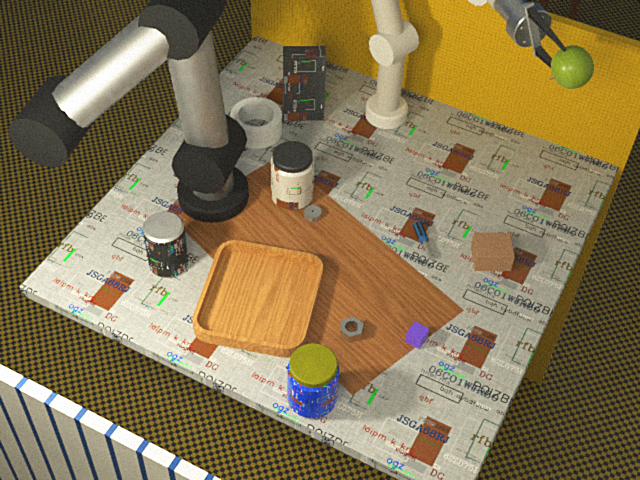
1. From this vantage point, how far off is the screwdriver at <422, 237>?
1.83 m
2. Depth to the tray at <258, 298>, please.
1.74 m
3. Let me check the distance from the tray at <258, 298> to the nut at <351, 324>.
0.18 m
4. In the actual world, the point at <587, 250> is how far from the screwdriver at <422, 237>?
0.57 m
5. Which would the camera see as farther away: the block at <417, 335> or the point at <60, 30>?
The point at <60, 30>
6. What's the camera depth reading for the nut at <351, 324>?
1.71 m
7. How far off is the point at <383, 104> from whoever took this picture?
2.02 m
